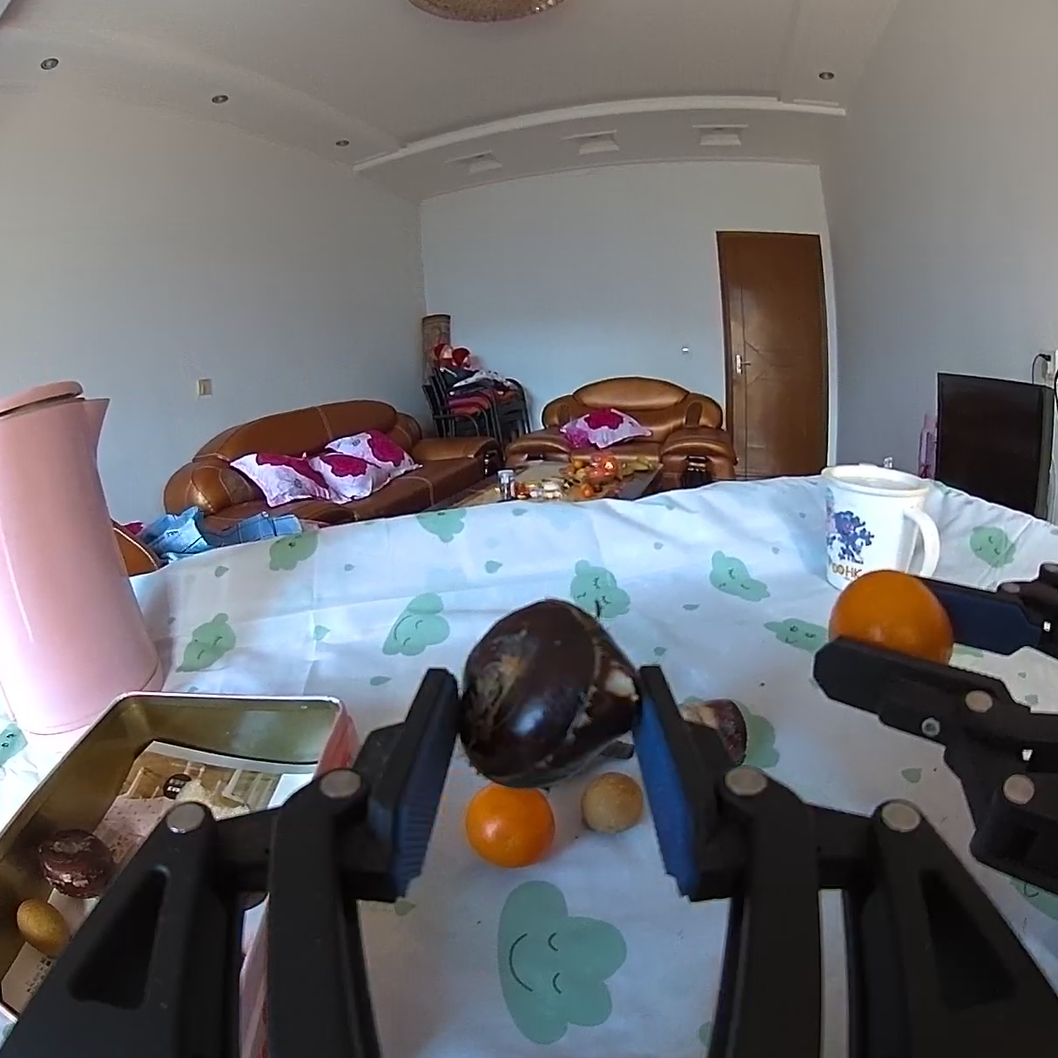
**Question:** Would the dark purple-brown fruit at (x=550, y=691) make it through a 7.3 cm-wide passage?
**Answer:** Yes.

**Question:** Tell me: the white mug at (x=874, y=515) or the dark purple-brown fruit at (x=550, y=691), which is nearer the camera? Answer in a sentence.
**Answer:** That's the dark purple-brown fruit.

